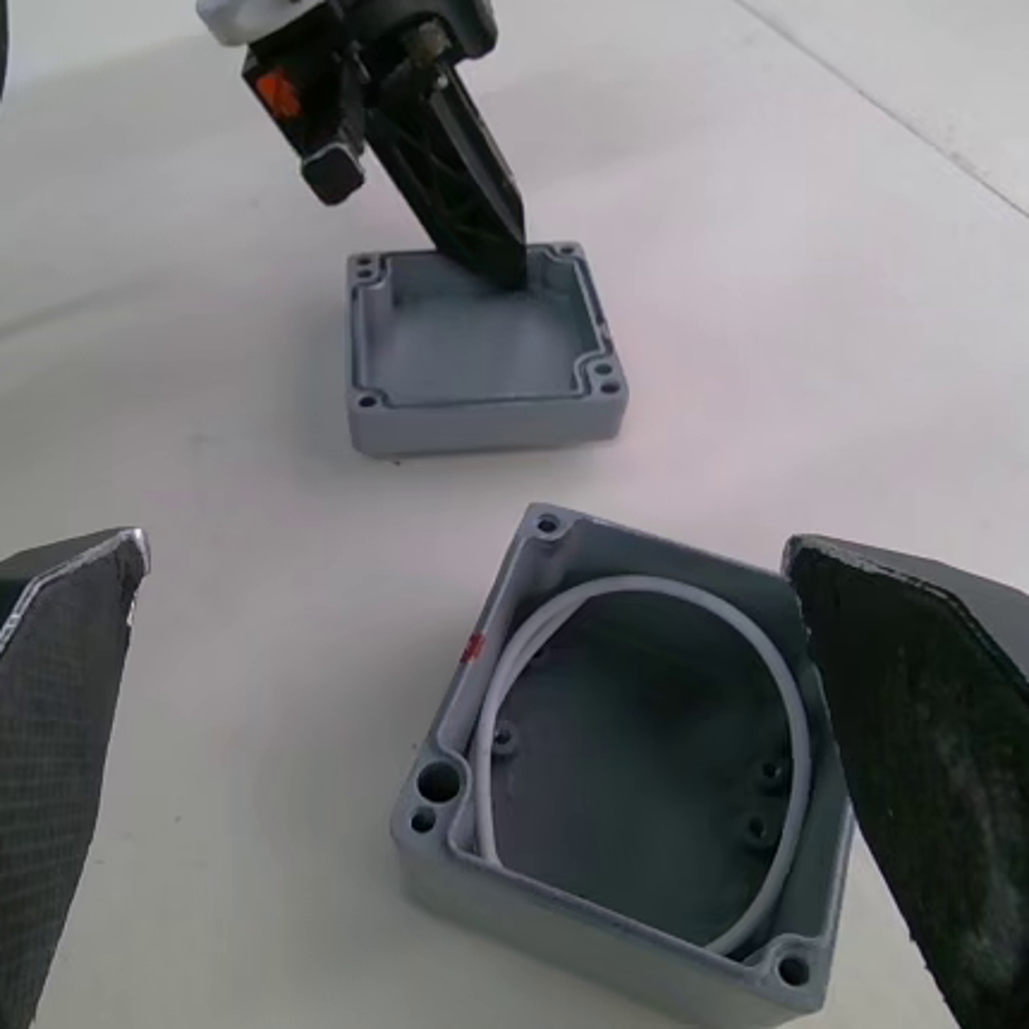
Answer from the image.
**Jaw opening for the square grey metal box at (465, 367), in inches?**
3 inches

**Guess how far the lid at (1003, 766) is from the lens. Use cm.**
7 centimetres

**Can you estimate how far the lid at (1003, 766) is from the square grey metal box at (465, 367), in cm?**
20 centimetres

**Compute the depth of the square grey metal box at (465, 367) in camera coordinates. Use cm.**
26 centimetres

